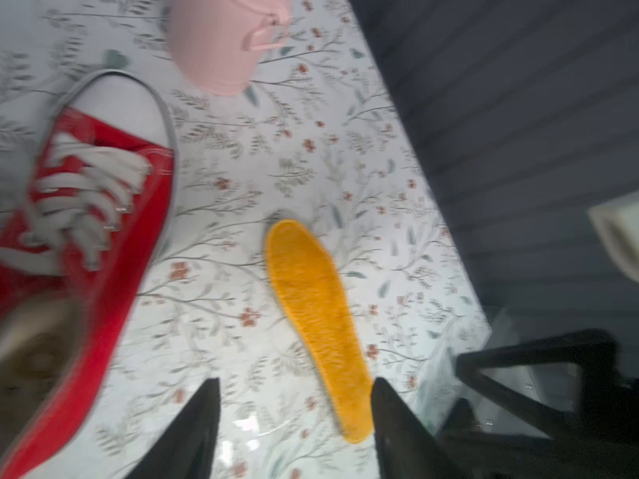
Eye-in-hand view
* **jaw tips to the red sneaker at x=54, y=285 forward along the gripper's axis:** 56 mm
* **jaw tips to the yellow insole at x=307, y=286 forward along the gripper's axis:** 168 mm
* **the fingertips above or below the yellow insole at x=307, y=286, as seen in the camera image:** Below
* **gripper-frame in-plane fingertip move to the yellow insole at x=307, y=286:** Right by 16 mm, down by 80 mm
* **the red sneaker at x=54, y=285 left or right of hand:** Left
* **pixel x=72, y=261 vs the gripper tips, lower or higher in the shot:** Higher
